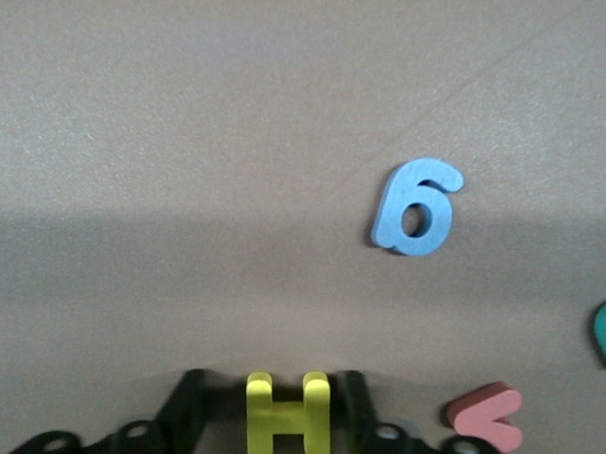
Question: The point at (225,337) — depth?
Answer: 149 mm or so.

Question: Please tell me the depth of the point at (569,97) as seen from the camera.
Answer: It's about 145 mm away.

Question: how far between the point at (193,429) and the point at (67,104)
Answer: I'd say 116 mm.

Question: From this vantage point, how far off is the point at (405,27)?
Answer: I'd say 143 mm.

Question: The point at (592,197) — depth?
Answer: It's 148 mm away.

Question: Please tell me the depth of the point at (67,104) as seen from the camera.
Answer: The camera is 143 mm from the point at (67,104).

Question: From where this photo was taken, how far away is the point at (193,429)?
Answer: The camera is 138 mm from the point at (193,429).

